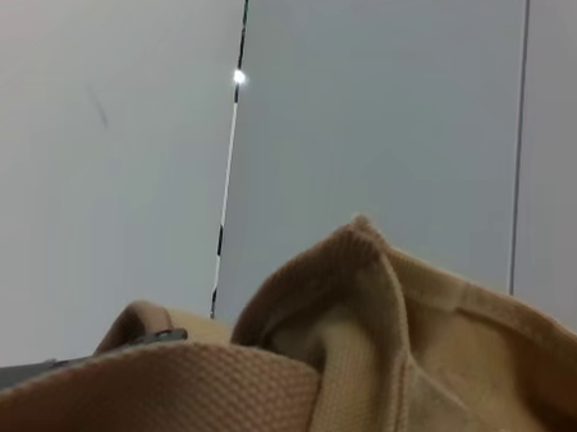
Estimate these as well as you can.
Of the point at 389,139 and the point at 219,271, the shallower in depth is the point at 389,139.
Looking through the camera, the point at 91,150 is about 79.6 cm away.
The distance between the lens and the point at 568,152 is 56.8 cm.
